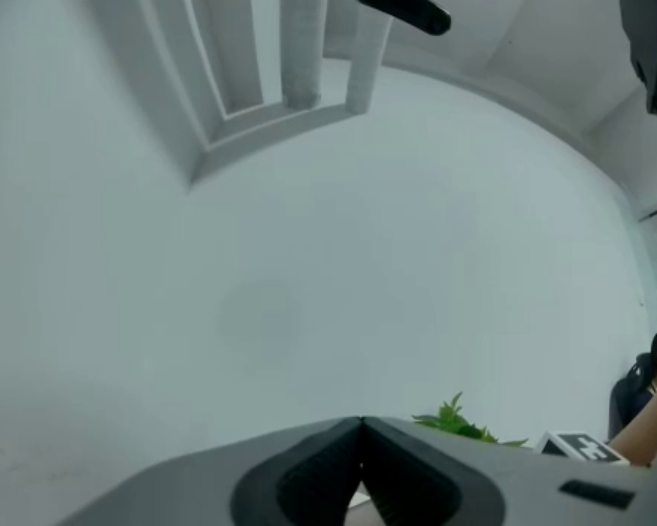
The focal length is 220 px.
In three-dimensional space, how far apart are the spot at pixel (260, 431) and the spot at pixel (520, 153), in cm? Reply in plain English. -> The Euclidean distance from the spot at pixel (260, 431) to the spot at pixel (520, 153) measures 153.9 cm.
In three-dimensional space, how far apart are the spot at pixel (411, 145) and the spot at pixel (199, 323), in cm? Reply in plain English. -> The Euclidean distance from the spot at pixel (411, 145) to the spot at pixel (199, 323) measures 86.3 cm.
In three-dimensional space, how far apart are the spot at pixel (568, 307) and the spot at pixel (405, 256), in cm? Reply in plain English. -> The Euclidean distance from the spot at pixel (568, 307) to the spot at pixel (405, 256) measures 72.0 cm.
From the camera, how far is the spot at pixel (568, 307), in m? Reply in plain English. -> In camera coordinates, the spot at pixel (568, 307) has a depth of 0.568 m.
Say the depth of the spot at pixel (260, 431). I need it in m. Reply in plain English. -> The z-distance from the camera to the spot at pixel (260, 431) is 0.370 m.
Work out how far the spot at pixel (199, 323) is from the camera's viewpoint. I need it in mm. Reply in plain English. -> The camera sees the spot at pixel (199, 323) at a depth of 455 mm.
